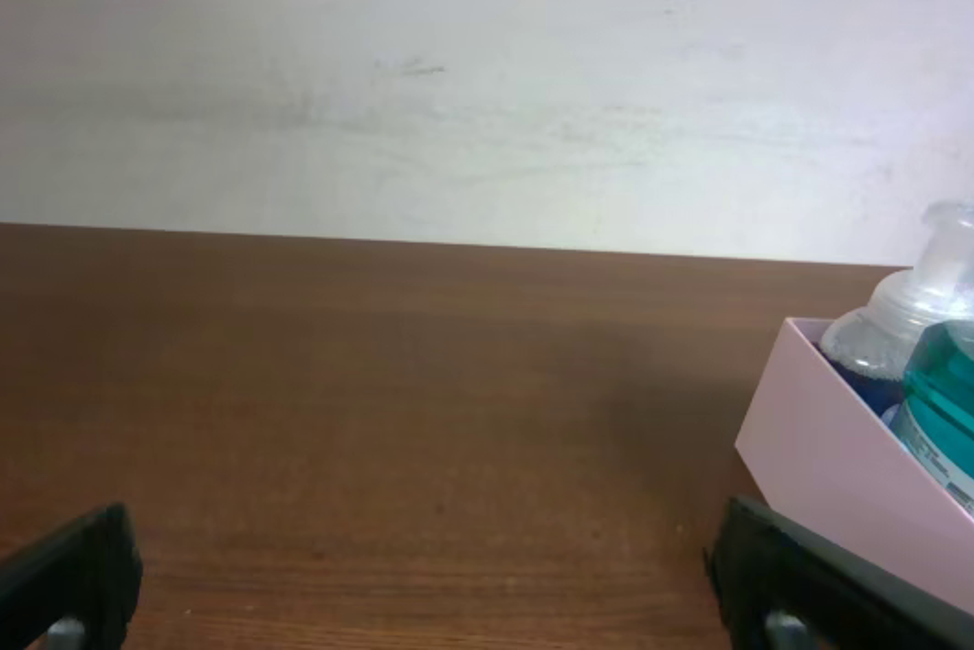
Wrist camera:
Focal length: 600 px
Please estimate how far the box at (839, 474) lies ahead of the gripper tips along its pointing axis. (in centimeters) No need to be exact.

About 14 cm.

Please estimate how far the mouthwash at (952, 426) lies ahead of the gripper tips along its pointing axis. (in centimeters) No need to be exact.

About 11 cm.

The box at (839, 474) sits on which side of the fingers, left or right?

Right!

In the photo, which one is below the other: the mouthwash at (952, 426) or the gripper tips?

In the photo, the gripper tips are below the mouthwash at (952, 426).

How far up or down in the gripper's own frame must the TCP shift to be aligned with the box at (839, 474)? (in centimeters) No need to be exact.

The up/down move of the end effector in its own frame that lines it up with the box at (839, 474) is 11 cm down.

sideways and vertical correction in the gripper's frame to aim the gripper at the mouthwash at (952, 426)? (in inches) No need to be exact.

The gripper should go 8 in to the right and 2 in down.

